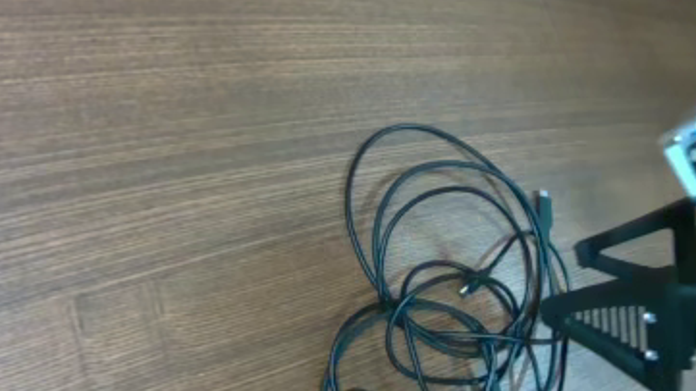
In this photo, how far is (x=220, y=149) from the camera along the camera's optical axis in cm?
36.4

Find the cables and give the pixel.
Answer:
[455, 305]

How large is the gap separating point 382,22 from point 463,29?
0.250 feet

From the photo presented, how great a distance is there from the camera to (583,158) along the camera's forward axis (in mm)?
508

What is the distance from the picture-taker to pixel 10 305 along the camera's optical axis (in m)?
0.29

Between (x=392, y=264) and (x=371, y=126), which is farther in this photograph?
(x=371, y=126)

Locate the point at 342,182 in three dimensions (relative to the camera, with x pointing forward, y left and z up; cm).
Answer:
(39.4, 0.2, 0.8)

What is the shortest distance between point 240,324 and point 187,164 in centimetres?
9.1

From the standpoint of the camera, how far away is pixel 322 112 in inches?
15.90

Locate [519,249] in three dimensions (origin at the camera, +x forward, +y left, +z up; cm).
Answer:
(44.2, -12.5, -3.9)

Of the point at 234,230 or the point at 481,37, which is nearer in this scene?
the point at 234,230

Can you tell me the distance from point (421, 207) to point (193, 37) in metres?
0.17

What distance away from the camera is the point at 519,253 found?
0.44 meters

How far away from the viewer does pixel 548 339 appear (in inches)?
16.71

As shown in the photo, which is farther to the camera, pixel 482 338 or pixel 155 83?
pixel 482 338

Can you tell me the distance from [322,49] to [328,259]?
14.3cm

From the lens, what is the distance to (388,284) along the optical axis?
0.39 metres

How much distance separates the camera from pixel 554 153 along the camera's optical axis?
0.49 m
